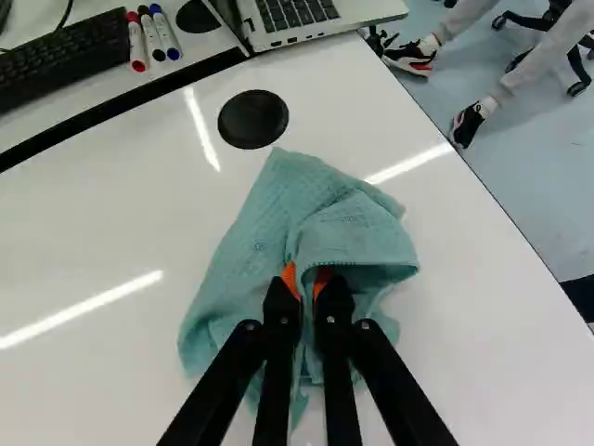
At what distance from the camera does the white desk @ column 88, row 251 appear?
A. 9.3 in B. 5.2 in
A
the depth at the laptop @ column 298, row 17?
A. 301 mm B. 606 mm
A
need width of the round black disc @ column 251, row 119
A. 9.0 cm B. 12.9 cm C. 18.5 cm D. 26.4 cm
A
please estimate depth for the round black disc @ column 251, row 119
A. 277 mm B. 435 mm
A
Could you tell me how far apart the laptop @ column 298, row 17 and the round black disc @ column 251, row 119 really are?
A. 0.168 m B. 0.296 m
A
